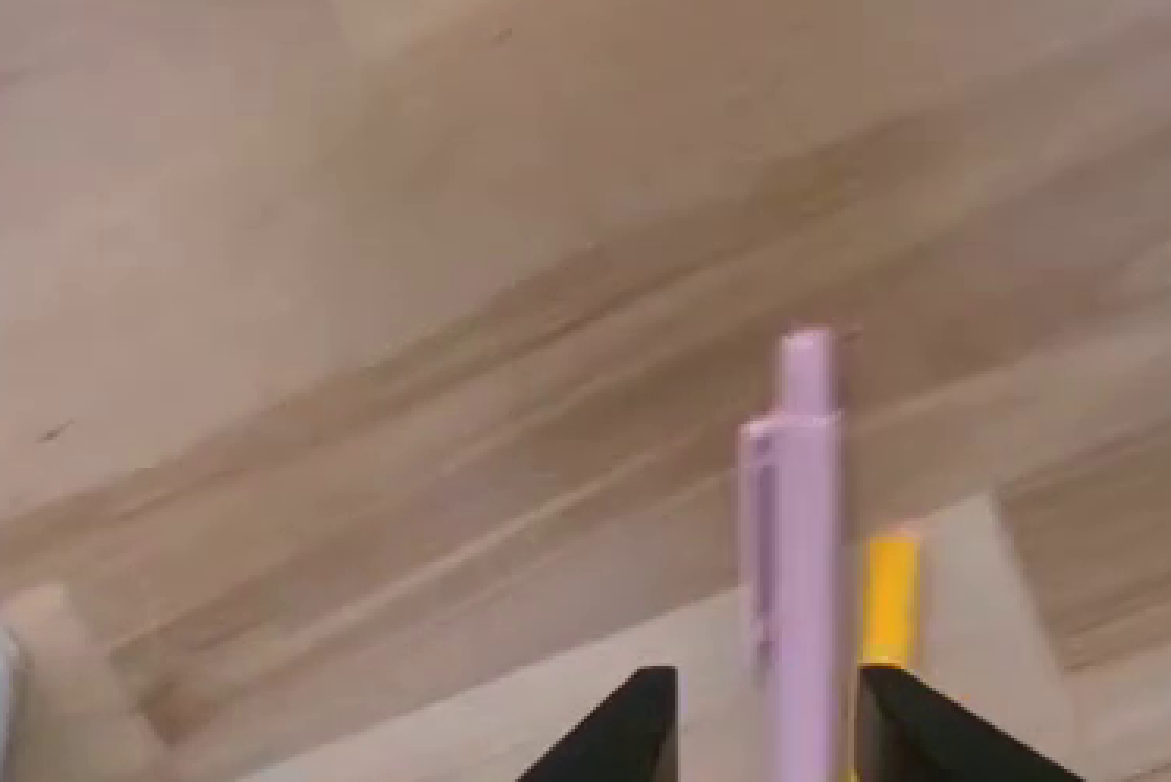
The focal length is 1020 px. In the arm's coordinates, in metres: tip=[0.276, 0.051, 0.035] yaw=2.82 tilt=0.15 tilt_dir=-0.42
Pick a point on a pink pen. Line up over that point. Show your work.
Pink pen: pixel (789, 720)
Where the gripper would land: (796, 561)
Offset right in the image ≈ 0.000 m
Offset up in the image ≈ -0.026 m
Image right, in the arm's axes = (cos(yaw), sin(yaw)) = (cos(2.82), sin(2.82)) = (-0.949, 0.316)
Image up, in the arm's axes = (-sin(yaw), cos(yaw)) = (-0.316, -0.949)
Move = offset right * image right + offset up * image up = 0.000 * (-0.949, 0.316) + (-0.026) * (-0.316, -0.949) = (0.008, 0.025) m
Target = tip + move = (0.276, 0.051) + (0.008, 0.025) = (0.284, 0.076) m
Distance to move = sqrt(0.008^2 + 0.025^2) = 0.026 m
Lined up already (within 0.02 m)? 0.026 >= 0.02, so no
